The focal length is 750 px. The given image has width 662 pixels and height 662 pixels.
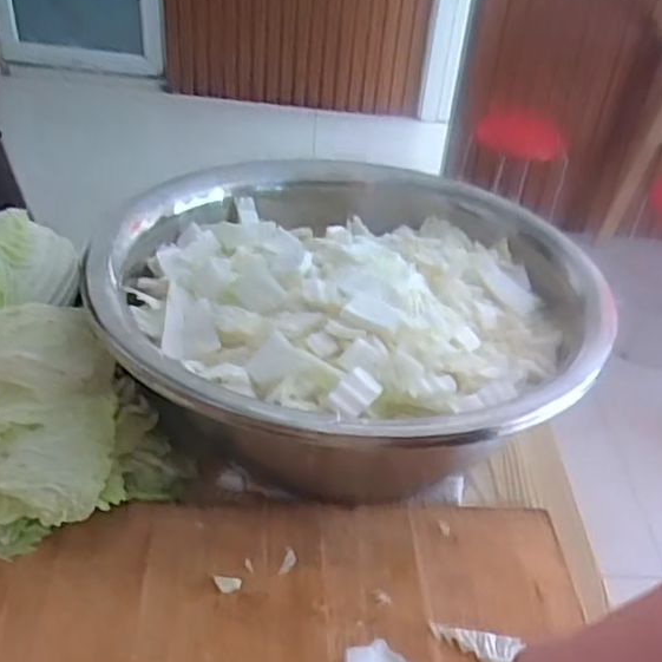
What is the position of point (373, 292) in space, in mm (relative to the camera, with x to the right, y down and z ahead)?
(32, -28, 568)

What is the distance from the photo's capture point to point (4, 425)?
1.743 ft

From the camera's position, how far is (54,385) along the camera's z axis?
0.545 metres

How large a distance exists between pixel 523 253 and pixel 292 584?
37.2 cm

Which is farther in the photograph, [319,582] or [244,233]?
[244,233]

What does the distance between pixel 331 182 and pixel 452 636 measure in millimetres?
478

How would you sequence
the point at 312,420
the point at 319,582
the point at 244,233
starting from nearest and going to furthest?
the point at 312,420
the point at 319,582
the point at 244,233

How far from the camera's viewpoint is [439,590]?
0.532 meters

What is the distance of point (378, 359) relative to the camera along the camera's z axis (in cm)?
53.2

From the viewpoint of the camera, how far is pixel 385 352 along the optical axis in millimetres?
537

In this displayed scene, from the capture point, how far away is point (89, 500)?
52.4 cm

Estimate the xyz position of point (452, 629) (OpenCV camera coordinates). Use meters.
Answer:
(0.084, 0.207, 0.498)

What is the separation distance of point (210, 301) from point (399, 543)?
23.7 centimetres

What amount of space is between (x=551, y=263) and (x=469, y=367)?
0.177m

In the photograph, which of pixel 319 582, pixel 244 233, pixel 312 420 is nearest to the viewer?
pixel 312 420

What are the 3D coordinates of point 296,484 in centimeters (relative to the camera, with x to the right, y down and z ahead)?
(-2.6, 11.9, 57.1)

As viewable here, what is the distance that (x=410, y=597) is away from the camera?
523mm

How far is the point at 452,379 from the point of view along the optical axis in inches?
21.44

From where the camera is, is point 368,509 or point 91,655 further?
point 368,509

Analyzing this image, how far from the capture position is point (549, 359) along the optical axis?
2.005 feet

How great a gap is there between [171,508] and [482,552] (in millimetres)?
244

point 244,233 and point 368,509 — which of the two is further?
point 244,233
